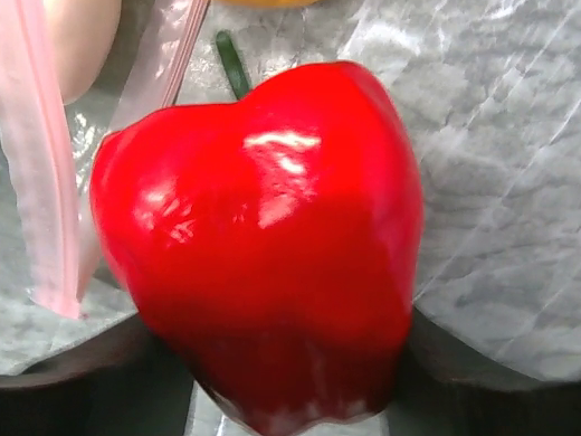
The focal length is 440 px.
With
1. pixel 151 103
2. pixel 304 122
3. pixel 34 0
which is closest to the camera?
pixel 304 122

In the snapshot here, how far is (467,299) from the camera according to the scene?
14.6 cm

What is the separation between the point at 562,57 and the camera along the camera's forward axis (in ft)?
0.434

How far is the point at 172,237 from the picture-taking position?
8.2 cm

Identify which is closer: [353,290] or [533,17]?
[353,290]

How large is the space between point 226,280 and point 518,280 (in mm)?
107

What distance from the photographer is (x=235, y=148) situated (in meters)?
0.081

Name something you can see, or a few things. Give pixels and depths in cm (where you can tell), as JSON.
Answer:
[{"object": "red pepper", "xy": [268, 249], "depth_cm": 8.2}, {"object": "pink zip strip", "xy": [22, 138]}]

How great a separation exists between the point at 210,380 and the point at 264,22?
4.32 inches

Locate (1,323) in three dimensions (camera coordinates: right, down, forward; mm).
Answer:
(-114, 42, 174)

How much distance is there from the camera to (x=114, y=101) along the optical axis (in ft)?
0.506

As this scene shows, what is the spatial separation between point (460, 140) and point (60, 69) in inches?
4.86

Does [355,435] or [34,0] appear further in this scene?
[355,435]

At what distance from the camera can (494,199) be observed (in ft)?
0.462

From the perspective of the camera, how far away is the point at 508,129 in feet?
0.450

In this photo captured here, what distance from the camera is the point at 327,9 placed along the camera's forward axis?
0.460 feet

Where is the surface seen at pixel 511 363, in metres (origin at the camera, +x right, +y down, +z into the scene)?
(0.077, 0.051, 0.147)
